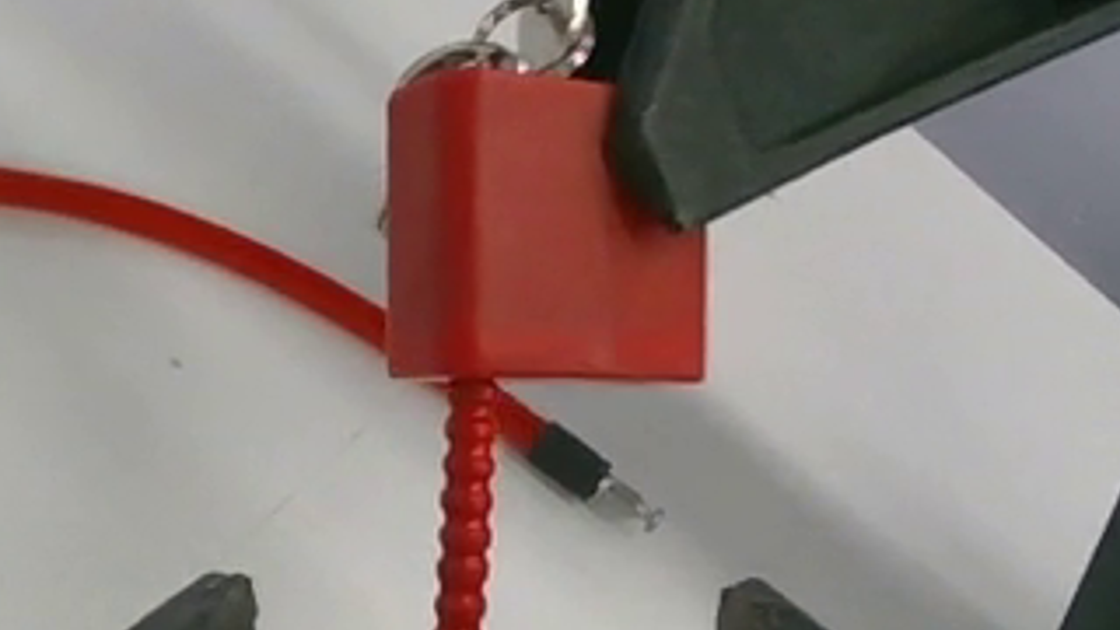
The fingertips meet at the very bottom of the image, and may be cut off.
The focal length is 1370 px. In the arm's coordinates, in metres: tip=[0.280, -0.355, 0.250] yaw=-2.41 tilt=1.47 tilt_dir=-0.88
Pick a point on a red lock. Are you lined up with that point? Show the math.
Red lock: pixel (530, 271)
Where the gripper would land, going straight down: (477, 608)
Offset right in the picture ≈ -0.007 m (measured parallel to the ground, though from here the point appears right of the landing spot)
Offset up in the picture ≈ 0.024 m
Picture right, in the arm's axes = (cos(yaw), sin(yaw)) = (cos(-2.41), sin(-2.41)) = (-0.744, -0.668)
Picture up, in the arm's axes = (-sin(yaw), cos(yaw)) = (0.668, -0.744)
Move = offset right × picture right + offset up × picture up = -0.007 × (-0.744, -0.668) + 0.024 × (0.668, -0.744) = (0.021, -0.013) m
Target = tip + move = (0.280, -0.355) + (0.021, -0.013) = (0.301, -0.368) m
Distance to move = √(0.021² + (-0.013)²) = 0.025 m
Lined up (within 0.02 m)? 0.025 ≥ 0.02, so no
